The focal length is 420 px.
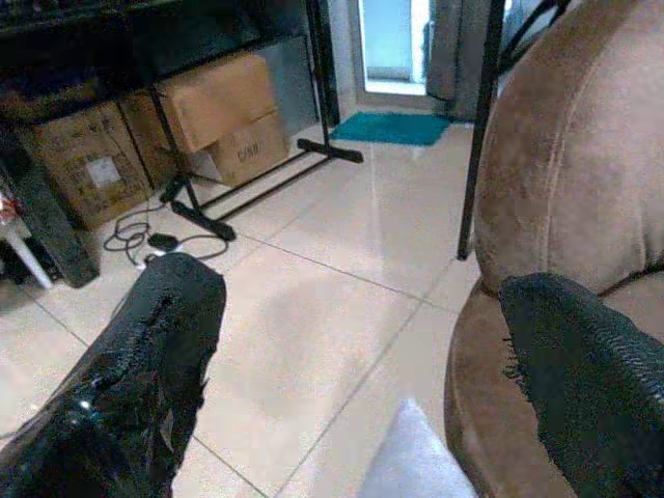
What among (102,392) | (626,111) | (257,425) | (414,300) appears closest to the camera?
(102,392)

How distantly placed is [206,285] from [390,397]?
826mm

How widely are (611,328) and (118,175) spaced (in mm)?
1729

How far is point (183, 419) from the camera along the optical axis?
0.072m

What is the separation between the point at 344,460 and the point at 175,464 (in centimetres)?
78.0

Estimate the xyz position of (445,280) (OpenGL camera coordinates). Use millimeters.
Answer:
(290, -89, -1079)

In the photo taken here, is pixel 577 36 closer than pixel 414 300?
Yes

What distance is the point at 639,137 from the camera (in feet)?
1.398

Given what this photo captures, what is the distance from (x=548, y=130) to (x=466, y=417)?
0.303m

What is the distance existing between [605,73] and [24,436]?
20.36 inches

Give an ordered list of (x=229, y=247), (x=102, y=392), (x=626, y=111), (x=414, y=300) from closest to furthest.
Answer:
(x=102, y=392) → (x=626, y=111) → (x=414, y=300) → (x=229, y=247)

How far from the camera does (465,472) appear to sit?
16.53 inches

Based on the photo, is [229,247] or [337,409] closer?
[337,409]

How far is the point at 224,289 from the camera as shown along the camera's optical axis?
0.326 feet

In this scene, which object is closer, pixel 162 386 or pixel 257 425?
pixel 162 386

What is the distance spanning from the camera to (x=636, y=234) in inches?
18.24

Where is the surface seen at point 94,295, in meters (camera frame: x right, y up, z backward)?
(-0.699, -0.145, -1.241)

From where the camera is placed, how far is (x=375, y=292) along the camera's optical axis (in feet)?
3.563

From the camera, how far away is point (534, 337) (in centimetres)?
8.8

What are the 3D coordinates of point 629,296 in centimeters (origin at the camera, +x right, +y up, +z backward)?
(34.1, -5.8, -48.3)

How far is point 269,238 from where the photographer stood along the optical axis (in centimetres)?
134.3

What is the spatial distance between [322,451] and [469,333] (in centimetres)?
43.1

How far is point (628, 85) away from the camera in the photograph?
1.374 ft
